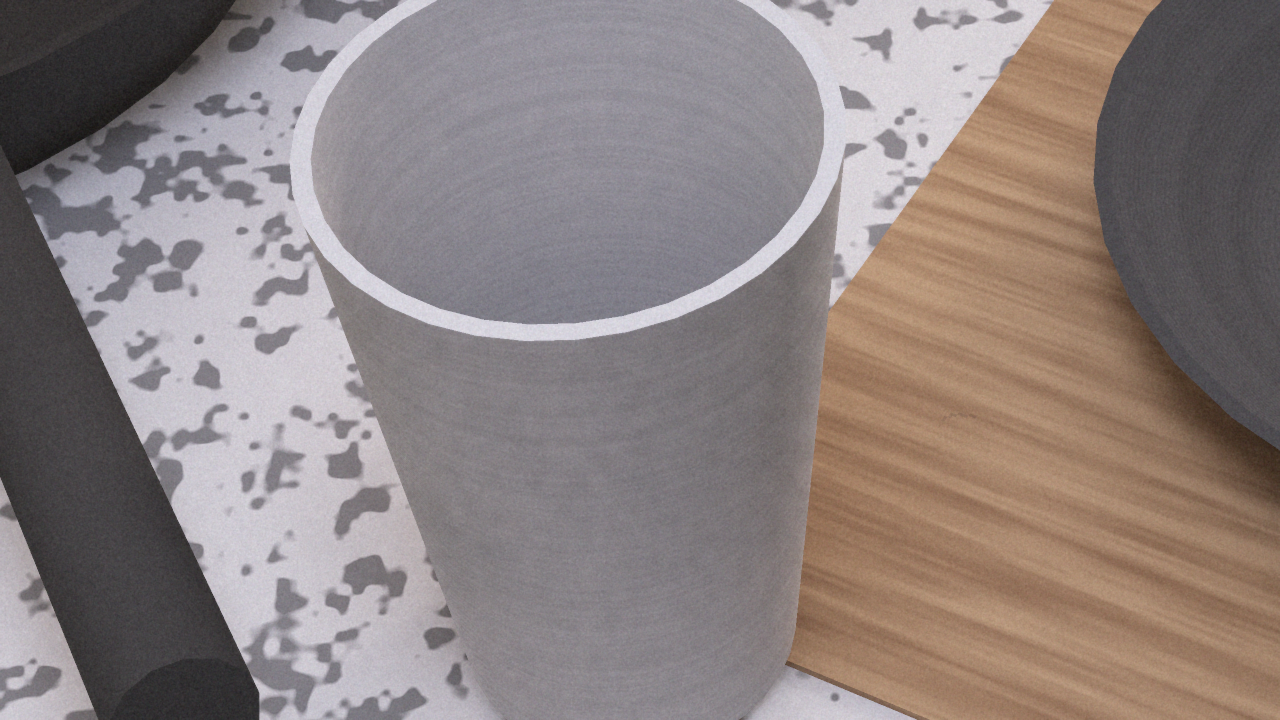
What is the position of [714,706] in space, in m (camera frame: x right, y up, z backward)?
(0.012, -0.055, -0.518)

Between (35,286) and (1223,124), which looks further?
(1223,124)

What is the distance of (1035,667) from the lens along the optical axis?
52.9 centimetres

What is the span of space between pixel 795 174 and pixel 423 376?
0.07 m

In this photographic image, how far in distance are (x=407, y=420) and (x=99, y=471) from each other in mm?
52

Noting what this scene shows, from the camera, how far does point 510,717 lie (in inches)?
20.79

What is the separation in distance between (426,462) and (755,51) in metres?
0.08

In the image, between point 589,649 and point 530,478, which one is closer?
point 530,478

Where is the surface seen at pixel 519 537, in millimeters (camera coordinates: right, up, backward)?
(-18, -26, -475)

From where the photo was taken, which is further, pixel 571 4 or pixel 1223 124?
pixel 1223 124

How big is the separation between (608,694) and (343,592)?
6.5cm

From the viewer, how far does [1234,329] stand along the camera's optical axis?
55.5cm

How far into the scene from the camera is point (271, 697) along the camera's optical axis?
21.21 inches

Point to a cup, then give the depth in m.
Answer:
(609, 436), 0.452 m

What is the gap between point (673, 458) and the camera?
46.0 centimetres

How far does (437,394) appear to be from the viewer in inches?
17.79

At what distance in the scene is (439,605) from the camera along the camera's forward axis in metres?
0.55

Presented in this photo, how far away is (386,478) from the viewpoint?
0.57 m
